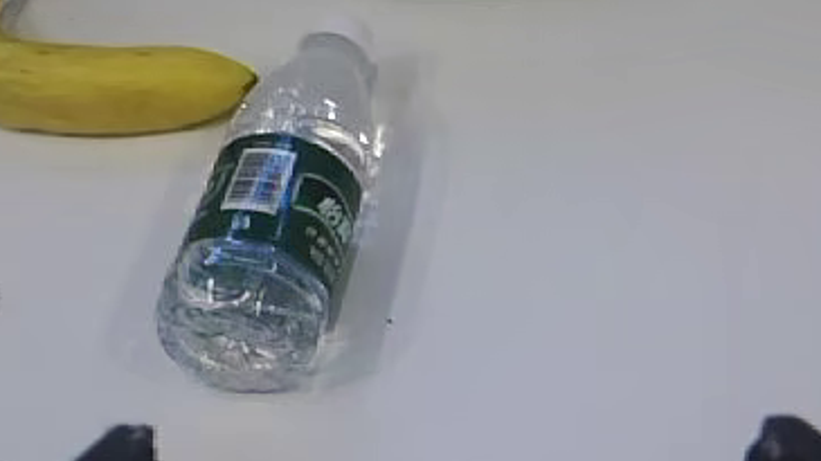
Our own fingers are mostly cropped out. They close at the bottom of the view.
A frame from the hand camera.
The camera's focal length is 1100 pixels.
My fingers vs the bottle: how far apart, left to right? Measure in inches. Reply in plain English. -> About 2.5 inches to the left, I think.
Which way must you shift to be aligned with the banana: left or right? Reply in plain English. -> Going by the photo, left.
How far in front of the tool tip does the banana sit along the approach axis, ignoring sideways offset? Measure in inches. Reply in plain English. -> 15.6 inches in the pointing direction.
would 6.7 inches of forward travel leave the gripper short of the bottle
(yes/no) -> yes
